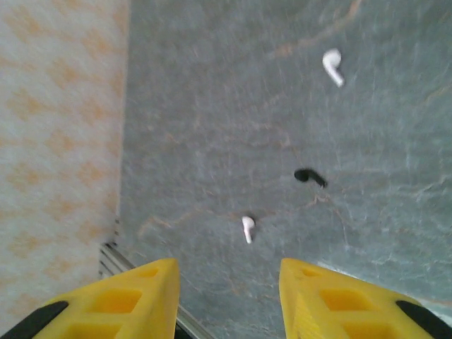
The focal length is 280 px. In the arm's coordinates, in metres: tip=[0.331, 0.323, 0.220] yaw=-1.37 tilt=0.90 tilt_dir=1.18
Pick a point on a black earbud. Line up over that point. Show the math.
Black earbud: at (309, 176)
Going straight down, the gripper lands at: (398, 209)
Gap right in the picture ≈ -0.079 m
Gap up in the picture ≈ 0.025 m
Picture right, in the arm's axes = (cos(yaw), sin(yaw)) = (cos(-1.37), sin(-1.37)) = (0.199, -0.980)
Picture up, in the arm's axes = (-sin(yaw), cos(yaw)) = (0.980, 0.199)
Move = gap right × picture right + gap up × picture up = -0.079 × (0.199, -0.980) + 0.025 × (0.980, 0.199) = (0.009, 0.082) m
Target = tip + move = (0.331, 0.323) + (0.009, 0.082) = (0.340, 0.405) m
Distance to move = √(0.009² + 0.082²) = 0.082 m
Lined up before moving (within 0.02 m)? 0.082 ≥ 0.02, so no
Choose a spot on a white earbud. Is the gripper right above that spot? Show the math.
White earbud: at (247, 228)
Going straight down, the gripper lands at: (398, 209)
Gap right in the picture ≈ -0.158 m
Gap up in the picture ≈ -0.039 m
Picture right, in the arm's axes = (cos(yaw), sin(yaw)) = (cos(-1.37), sin(-1.37)) = (0.199, -0.980)
Picture up, in the arm's axes = (-sin(yaw), cos(yaw)) = (0.980, 0.199)
Move = gap right × picture right + gap up × picture up = -0.158 × (0.199, -0.980) + (-0.039) × (0.980, 0.199) = (-0.070, 0.147) m
Target = tip + move = (0.331, 0.323) + (-0.070, 0.147) = (0.261, 0.470) m
Distance to move = √((-0.070)² + 0.147²) = 0.163 m
Lined up (within 0.02 m)? 0.163 ≥ 0.02, so no
